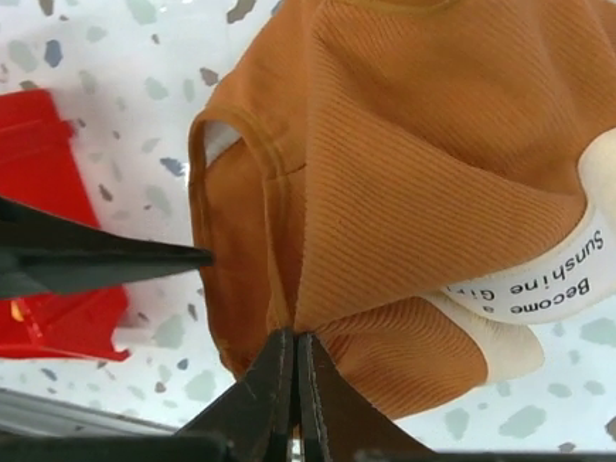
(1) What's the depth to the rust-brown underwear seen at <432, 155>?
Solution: 15.4 cm
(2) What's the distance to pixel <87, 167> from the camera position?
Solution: 34.6 cm
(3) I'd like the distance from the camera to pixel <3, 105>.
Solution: 29.9 cm
